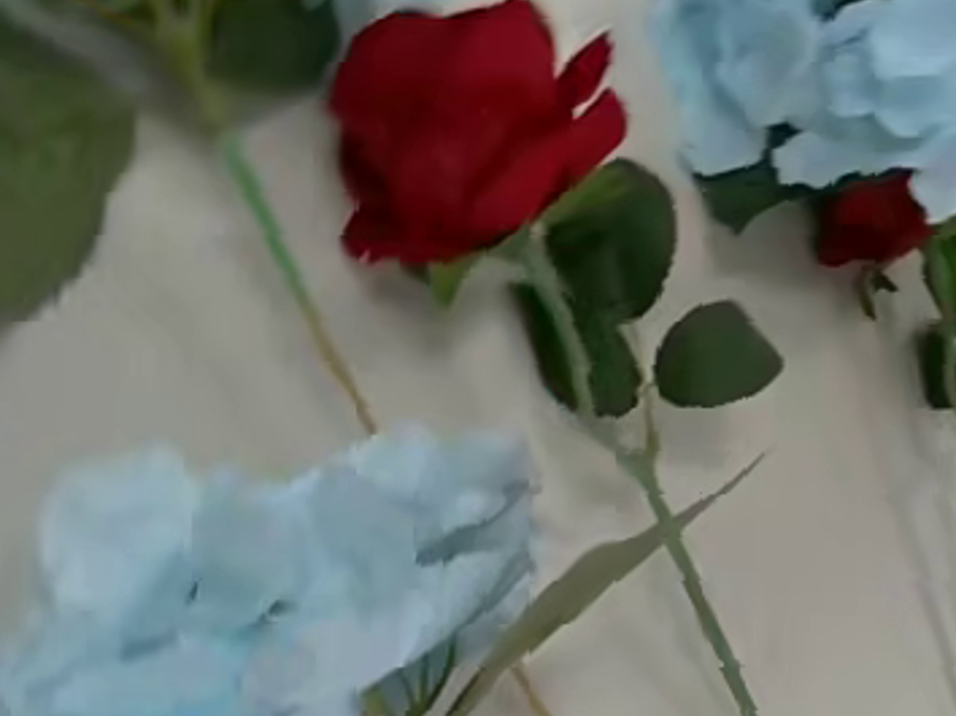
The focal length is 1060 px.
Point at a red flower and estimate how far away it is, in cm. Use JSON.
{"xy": [433, 136], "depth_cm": 27.3}
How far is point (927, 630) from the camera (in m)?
0.452
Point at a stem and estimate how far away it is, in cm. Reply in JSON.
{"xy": [538, 263], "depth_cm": 33.0}
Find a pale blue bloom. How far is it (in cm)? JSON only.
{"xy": [174, 671], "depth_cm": 17.8}
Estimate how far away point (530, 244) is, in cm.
33.1
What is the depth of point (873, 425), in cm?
45.2
